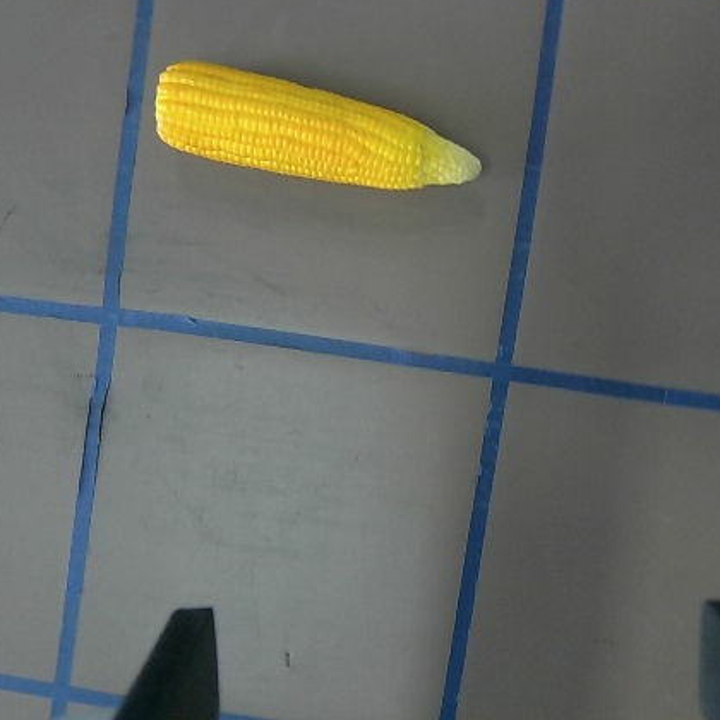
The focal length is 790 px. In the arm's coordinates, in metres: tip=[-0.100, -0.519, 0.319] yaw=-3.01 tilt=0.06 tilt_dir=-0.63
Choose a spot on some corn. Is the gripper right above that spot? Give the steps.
Corn: at (239, 117)
Where the gripper would land: (434, 399)
Gap right in the image ≈ -0.106 m
Gap up in the image ≈ 0.160 m
Image right, in the arm's axes = (cos(yaw), sin(yaw)) = (cos(-3.01), sin(-3.01)) = (-0.991, -0.131)
Image up, in the arm's axes = (-sin(yaw), cos(yaw)) = (0.131, -0.991)
Move = gap right * image right + gap up * image up = -0.106 * (-0.991, -0.131) + 0.160 * (0.131, -0.991) = (0.126, -0.145) m
Goal = tip + move = (-0.100, -0.519) + (0.126, -0.145) = (0.026, -0.664) m
Distance to move = sqrt(0.126^2 + (-0.145)^2) = 0.192 m
Lined up (within 0.02 m)? 0.192 >= 0.02, so no
